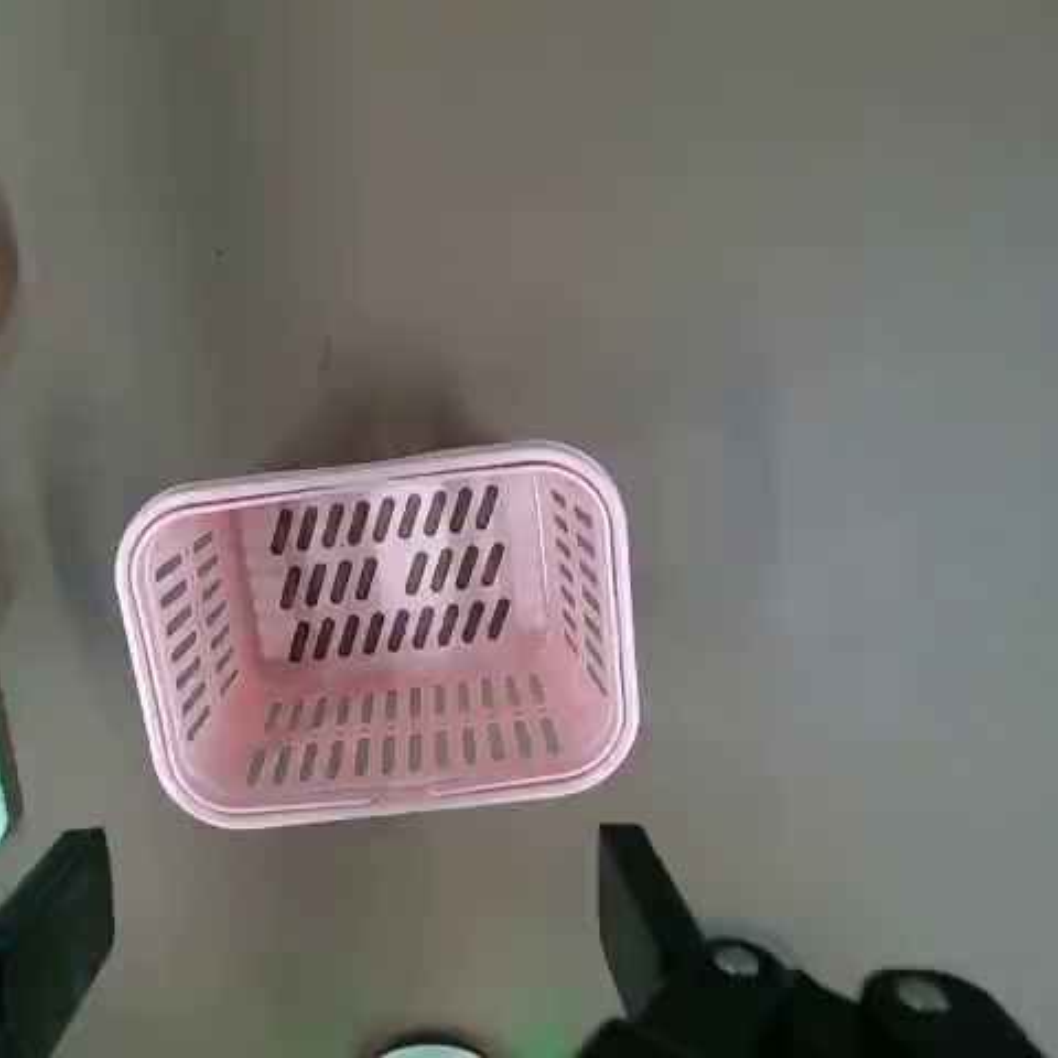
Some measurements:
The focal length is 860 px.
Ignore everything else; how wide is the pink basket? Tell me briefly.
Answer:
27.3 cm or so.
